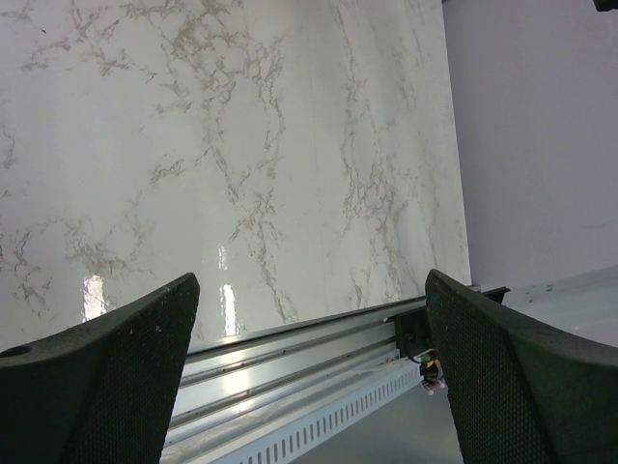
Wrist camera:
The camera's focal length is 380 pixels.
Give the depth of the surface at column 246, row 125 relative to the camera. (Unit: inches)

15.9 in

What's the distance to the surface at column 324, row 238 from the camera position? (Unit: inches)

18.9 in

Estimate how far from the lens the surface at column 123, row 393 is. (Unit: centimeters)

9.2 cm

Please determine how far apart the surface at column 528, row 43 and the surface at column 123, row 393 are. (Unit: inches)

39.4 in

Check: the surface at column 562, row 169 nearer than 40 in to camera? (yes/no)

yes

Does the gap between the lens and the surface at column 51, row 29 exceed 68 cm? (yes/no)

no

